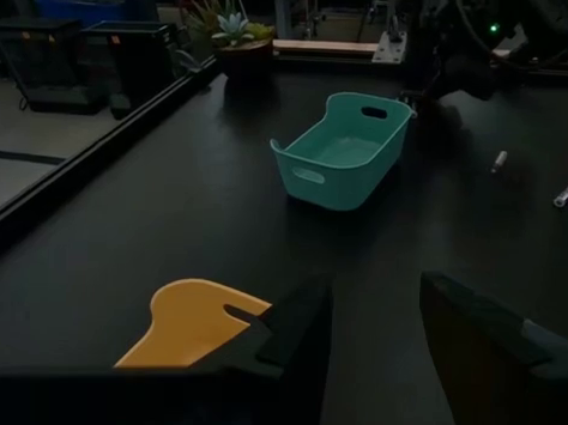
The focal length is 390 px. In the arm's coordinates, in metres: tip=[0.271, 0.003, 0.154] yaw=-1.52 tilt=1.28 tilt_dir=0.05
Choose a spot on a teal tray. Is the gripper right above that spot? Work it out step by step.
Teal tray: pixel (330, 181)
Where the gripper would land: below the image
Gap right in the image ≈ -0.018 m
Gap up in the image ≈ 0.223 m
Image right, in the arm's axes = (cos(yaw), sin(yaw)) = (cos(-1.52), sin(-1.52)) = (0.051, -0.999)
Image up, in the arm's axes = (-sin(yaw), cos(yaw)) = (0.999, 0.051)
Move = gap right × image right + gap up × image up = -0.018 × (0.051, -0.999) + 0.223 × (0.999, 0.051) = (0.222, 0.029) m
New position = tip + move = (0.271, 0.003) + (0.222, 0.029) = (0.493, 0.032) m
Length of the move = √(0.222² + 0.029²) = 0.224 m
Lined up (within 0.02 m)? 0.224 ≥ 0.02, so no
